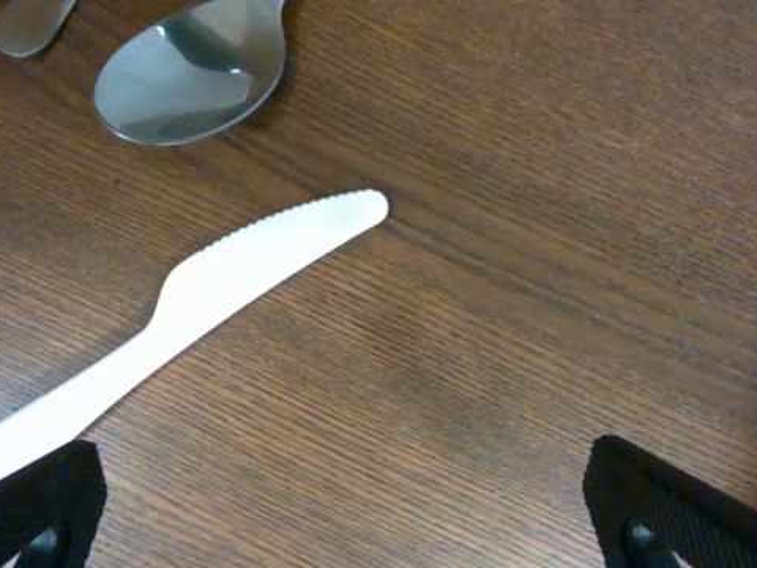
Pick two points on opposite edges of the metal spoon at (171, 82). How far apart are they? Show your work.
Physical size ≈ 6.2 cm
Edges: (100, 112), (282, 37)
Apparent size = √((282 - 100)² + (112 - 37)²) = 197 px
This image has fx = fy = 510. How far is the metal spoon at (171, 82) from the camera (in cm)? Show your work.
Distance = focal length × physical size / apparent size = 510 × 6.2 / 197 = 16.1 cm
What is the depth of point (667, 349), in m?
0.160
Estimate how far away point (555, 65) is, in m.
0.164
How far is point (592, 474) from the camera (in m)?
0.094
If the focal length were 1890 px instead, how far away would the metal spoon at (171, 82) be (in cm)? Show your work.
Distance = focal length × physical size / apparent size = 1890 × 6.2 / 197 = 59.5 cm
